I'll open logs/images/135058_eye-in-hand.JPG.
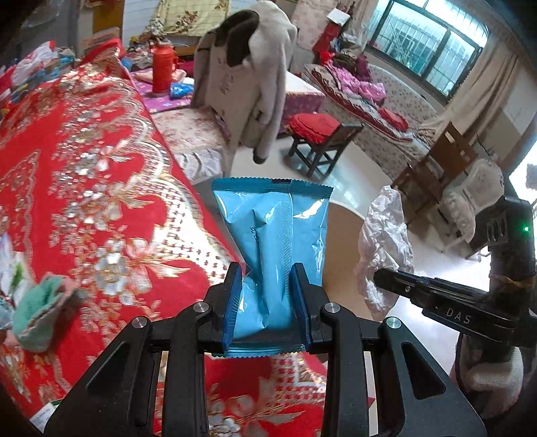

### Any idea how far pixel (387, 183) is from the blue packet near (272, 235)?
about 211.5 cm

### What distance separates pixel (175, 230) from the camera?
about 23.0 cm

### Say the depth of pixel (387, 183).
about 180.9 cm

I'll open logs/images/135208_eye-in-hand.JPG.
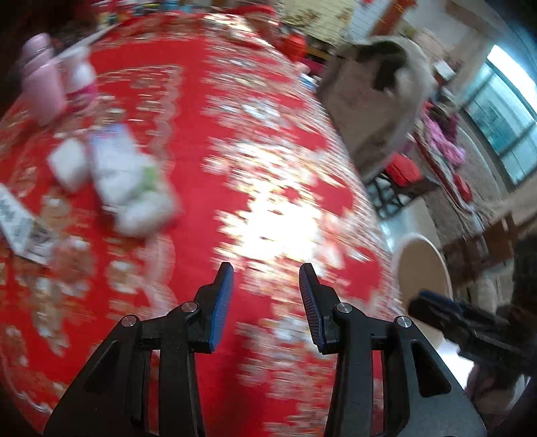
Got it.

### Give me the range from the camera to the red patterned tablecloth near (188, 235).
about 17.5 cm

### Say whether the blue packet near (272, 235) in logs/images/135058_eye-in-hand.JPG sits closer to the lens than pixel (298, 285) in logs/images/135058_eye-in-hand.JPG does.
no

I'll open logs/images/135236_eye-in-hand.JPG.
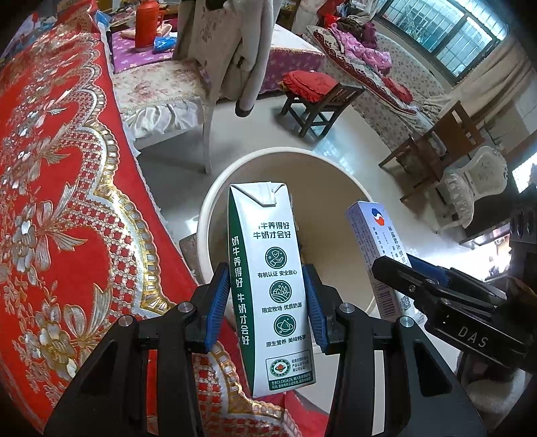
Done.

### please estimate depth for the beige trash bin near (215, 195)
about 21.7 cm

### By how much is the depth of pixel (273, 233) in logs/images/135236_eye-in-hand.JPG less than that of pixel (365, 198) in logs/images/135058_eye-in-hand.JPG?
148.1 cm

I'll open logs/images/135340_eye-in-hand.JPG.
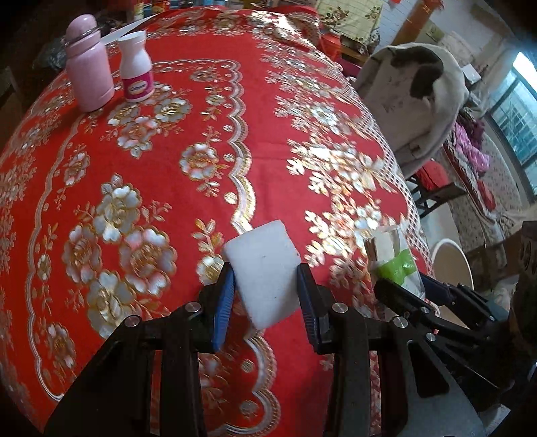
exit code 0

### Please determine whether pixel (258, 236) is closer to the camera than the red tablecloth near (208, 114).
yes

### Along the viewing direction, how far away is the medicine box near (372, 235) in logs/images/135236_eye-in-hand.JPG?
about 14.7 cm

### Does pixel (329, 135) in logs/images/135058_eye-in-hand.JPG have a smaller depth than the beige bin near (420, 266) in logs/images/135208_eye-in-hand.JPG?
no

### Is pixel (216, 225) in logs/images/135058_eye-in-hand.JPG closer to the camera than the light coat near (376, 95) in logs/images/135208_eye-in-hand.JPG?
yes

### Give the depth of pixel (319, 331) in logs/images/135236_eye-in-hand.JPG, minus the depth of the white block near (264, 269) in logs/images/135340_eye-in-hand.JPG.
-3.2 cm

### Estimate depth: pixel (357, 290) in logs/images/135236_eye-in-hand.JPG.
about 28.9 cm

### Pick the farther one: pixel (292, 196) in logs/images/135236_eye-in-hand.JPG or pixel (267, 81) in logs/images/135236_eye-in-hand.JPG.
pixel (267, 81) in logs/images/135236_eye-in-hand.JPG

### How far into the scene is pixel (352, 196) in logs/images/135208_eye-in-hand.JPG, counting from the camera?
about 26.2 cm

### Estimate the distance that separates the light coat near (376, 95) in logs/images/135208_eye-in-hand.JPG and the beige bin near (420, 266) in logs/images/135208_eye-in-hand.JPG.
about 58.6 cm

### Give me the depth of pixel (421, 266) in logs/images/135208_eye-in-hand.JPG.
about 40.2 cm

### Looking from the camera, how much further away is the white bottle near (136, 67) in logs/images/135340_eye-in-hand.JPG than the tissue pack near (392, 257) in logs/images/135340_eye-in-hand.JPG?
about 3.6 cm

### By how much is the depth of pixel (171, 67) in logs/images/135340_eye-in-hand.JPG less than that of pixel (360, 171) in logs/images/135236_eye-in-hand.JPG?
114.0 cm

